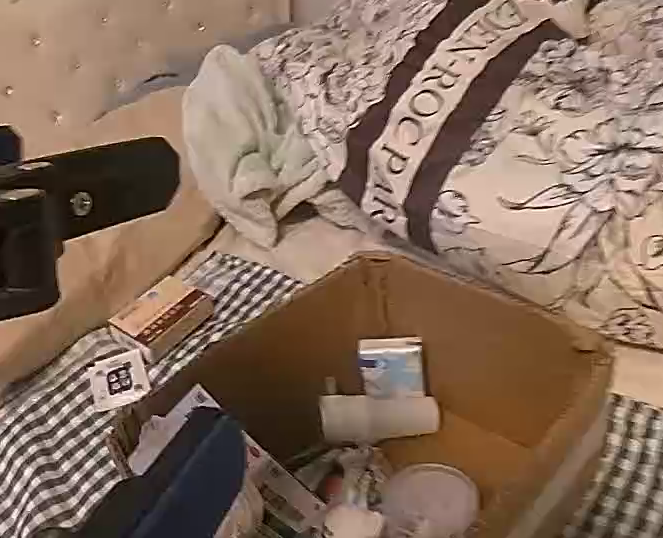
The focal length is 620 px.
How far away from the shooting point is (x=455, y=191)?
603 mm

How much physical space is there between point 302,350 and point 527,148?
0.955 ft

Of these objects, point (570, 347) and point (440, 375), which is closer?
point (570, 347)

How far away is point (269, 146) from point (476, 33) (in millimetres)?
330

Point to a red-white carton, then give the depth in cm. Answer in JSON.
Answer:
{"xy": [163, 317], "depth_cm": 67.7}

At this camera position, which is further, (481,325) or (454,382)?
(454,382)

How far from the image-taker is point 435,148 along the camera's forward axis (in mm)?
615

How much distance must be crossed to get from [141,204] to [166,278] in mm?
606

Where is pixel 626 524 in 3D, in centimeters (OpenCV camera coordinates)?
(21.1, 19.9, 40.0)

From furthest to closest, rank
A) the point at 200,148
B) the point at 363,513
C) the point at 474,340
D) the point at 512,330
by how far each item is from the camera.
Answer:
the point at 200,148
the point at 474,340
the point at 512,330
the point at 363,513

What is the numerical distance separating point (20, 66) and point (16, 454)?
100.1 centimetres

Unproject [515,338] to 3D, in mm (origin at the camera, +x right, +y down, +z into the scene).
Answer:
(130, 51, 427)

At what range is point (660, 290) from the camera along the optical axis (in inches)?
19.64

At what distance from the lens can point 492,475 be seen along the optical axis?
18.27 inches

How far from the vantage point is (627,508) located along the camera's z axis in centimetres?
41.1

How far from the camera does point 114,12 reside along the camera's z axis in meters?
1.352

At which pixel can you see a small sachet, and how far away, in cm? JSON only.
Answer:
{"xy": [120, 382], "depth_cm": 62.6}

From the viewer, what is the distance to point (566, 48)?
2.064ft

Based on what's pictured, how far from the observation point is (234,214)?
0.830m
